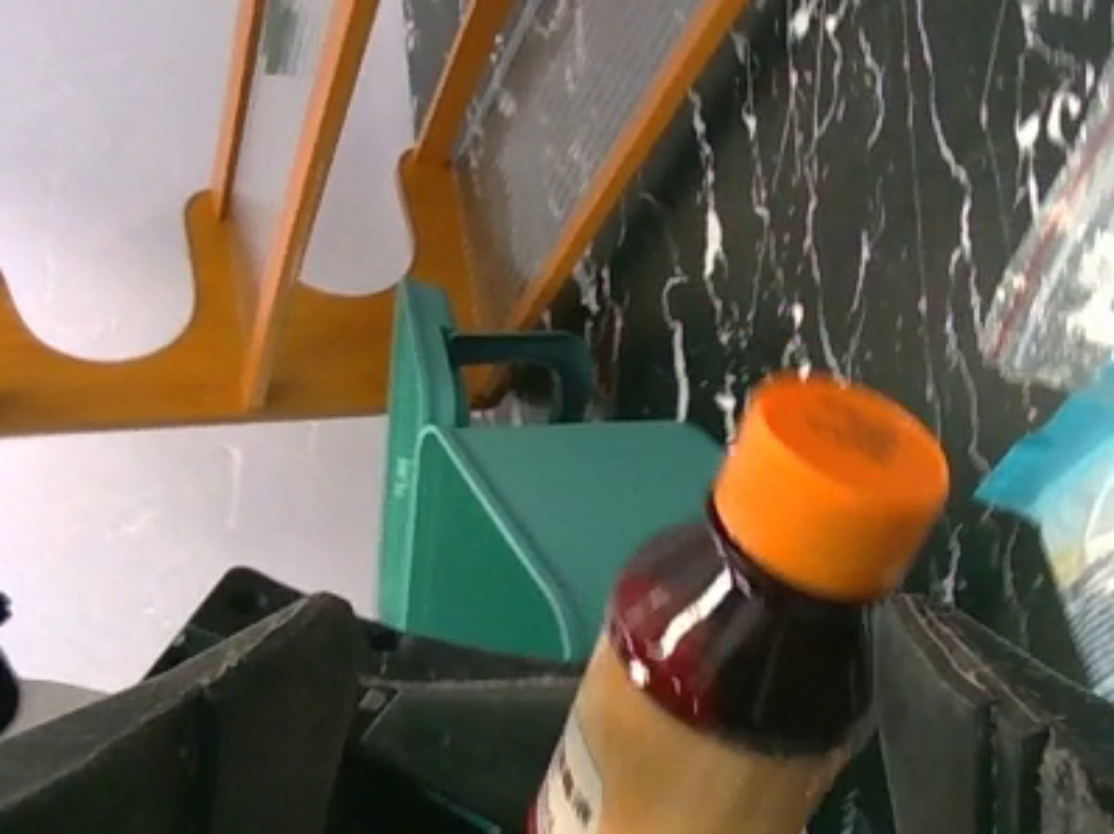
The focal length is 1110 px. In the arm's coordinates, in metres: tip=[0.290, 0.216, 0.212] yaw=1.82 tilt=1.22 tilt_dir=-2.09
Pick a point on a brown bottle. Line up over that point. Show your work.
Brown bottle: at (717, 717)
Spot straight below the gripper: (651, 607)
Error right in the picture ≈ 0.010 m
Error up in the picture ≈ -0.014 m
Picture right, in the arm's axes = (cos(yaw), sin(yaw)) = (cos(1.82), sin(1.82)) = (-0.247, 0.969)
Picture up, in the arm's axes = (-sin(yaw), cos(yaw)) = (-0.969, -0.247)
Move = error right × picture right + error up × picture up = 0.010 × (-0.247, 0.969) + (-0.014) × (-0.969, -0.247) = (0.011, 0.013) m
Goal = tip + move = (0.290, 0.216) + (0.011, 0.013) = (0.301, 0.229) m
Distance to move = √(0.011² + 0.013²) = 0.017 m
Lined up before the move (within 0.02 m)? 0.017 < 0.02, so yes
